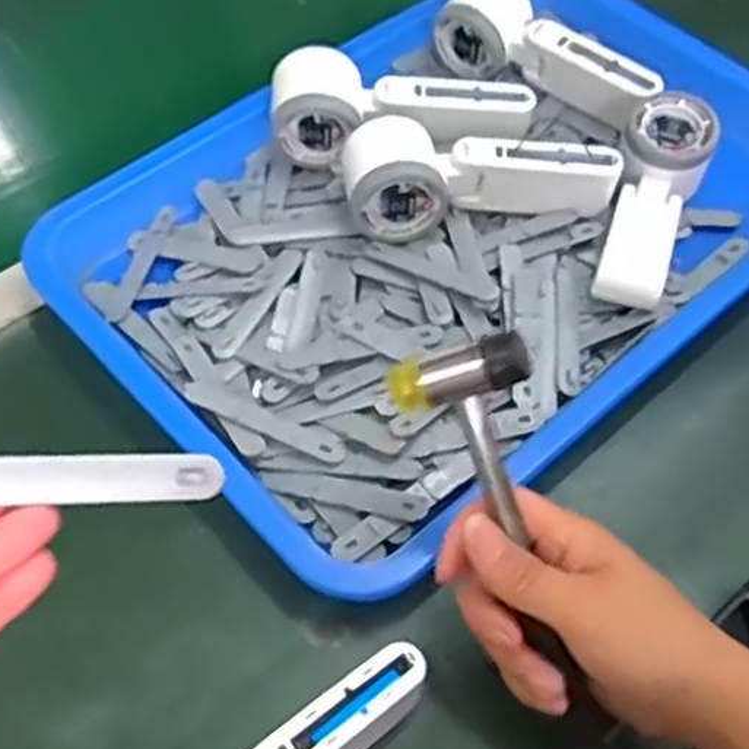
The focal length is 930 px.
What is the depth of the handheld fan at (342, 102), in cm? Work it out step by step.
Edges: (270, 106), (536, 106)
True size ≈ 17.2 cm
Apparent size = 536 - 270 = 266 px
Depth = focal length × true size / apparent size = 930 × 17.2 / 266 = 60.1 cm
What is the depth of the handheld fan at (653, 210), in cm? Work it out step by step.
Edges: (686, 94), (610, 304)
True size ≈ 13.7 cm
Apparent size = √((686 - 610)² + (304 - 94)²) = 223 px
Depth = focal length × true size / apparent size = 930 × 13.7 / 223 = 57.1 cm
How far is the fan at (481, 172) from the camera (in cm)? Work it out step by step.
Edges: (339, 168), (607, 209)
True size ≈ 16.7 cm
Apparent size = √((607 - 339)² + (209 - 168)²) = 271 px
Depth = focal length × true size / apparent size = 930 × 16.7 / 271 = 57.3 cm
